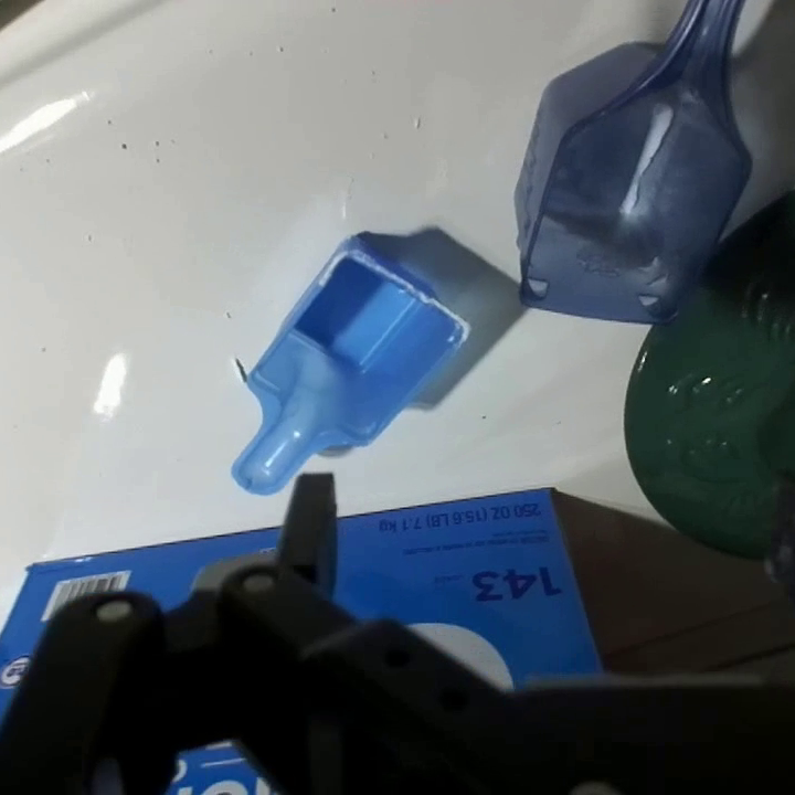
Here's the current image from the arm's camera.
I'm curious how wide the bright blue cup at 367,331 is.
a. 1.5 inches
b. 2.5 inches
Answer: b
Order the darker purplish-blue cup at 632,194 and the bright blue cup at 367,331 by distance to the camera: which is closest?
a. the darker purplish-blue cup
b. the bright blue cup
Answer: a
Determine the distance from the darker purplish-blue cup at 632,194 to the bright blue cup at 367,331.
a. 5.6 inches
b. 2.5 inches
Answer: a
